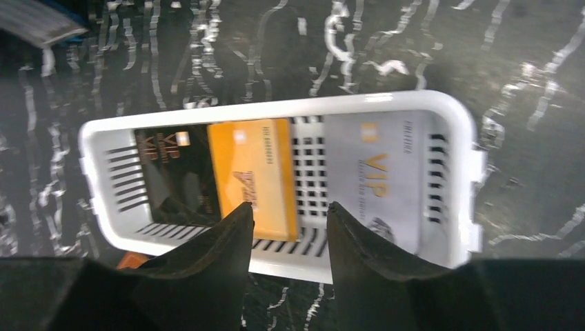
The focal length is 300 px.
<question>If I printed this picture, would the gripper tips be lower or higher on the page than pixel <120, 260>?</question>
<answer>higher</answer>
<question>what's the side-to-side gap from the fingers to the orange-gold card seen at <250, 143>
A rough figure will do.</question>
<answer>left by 1 inch</answer>
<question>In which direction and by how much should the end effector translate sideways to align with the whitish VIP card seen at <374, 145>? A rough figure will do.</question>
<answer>right by 2 inches</answer>
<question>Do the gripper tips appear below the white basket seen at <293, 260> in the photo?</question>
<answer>no</answer>
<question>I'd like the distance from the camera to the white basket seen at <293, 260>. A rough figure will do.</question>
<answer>8 inches</answer>
